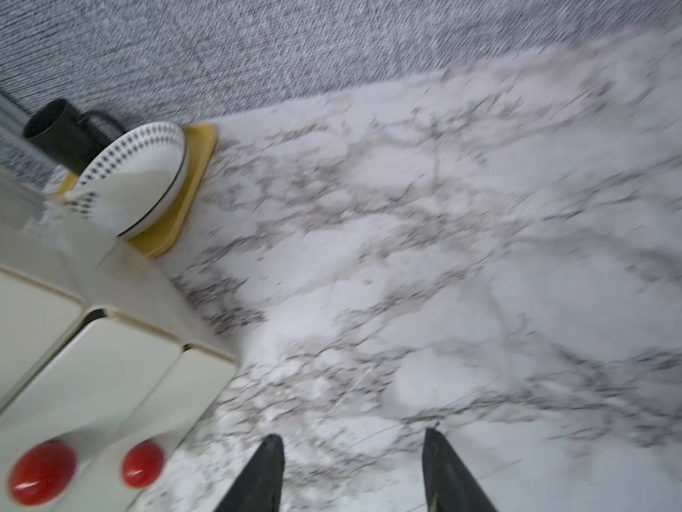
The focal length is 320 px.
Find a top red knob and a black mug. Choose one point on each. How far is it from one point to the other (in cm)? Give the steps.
Top red knob: pixel (41, 474), depth ≈ 18.1 cm
Black mug: pixel (60, 130), depth ≈ 44.1 cm
Gap across the image ≈ 37.5 cm
Depth gap = 44.1 - 18.1 = 26.0 cm
Total distance = √(gap across the image² + depth gap²) = √(37.5² + 26.0²) = 45.6 cm
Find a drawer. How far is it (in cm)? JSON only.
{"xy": [81, 396], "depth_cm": 19.6}
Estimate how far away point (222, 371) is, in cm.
28.7
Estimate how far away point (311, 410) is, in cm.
27.3
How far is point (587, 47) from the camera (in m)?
0.358
